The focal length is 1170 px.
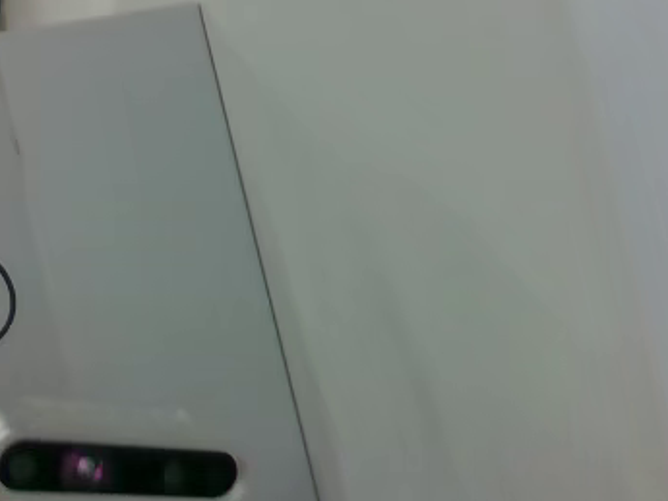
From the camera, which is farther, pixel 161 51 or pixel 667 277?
pixel 161 51

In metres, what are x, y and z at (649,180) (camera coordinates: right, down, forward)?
(0.215, -0.047, 0.803)

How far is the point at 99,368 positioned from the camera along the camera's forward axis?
168.2cm

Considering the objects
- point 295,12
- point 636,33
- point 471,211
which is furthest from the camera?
point 295,12

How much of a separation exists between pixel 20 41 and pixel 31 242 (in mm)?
295

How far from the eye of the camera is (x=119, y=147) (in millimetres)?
1725

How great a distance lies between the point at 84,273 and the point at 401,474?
571 mm

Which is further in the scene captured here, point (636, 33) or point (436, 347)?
point (436, 347)

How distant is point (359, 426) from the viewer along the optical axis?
1516 millimetres

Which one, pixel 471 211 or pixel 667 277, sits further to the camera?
pixel 471 211

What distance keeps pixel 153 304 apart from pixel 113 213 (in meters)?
0.145

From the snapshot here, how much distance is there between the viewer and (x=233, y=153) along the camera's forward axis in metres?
1.763

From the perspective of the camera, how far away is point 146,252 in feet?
5.618

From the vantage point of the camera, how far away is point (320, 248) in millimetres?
1523

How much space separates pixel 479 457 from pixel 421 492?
176mm

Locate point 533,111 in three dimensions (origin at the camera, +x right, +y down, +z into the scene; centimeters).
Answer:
(16.8, -11.8, 99.7)

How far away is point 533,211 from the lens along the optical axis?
1030mm

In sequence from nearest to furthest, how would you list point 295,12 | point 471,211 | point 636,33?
1. point 636,33
2. point 471,211
3. point 295,12

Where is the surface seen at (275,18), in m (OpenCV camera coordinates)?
(-0.074, -0.295, 1.504)

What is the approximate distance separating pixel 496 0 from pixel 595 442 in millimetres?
391

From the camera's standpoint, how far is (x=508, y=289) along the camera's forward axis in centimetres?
109.9

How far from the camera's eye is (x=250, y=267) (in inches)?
68.59

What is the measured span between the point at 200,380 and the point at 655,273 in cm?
100.1
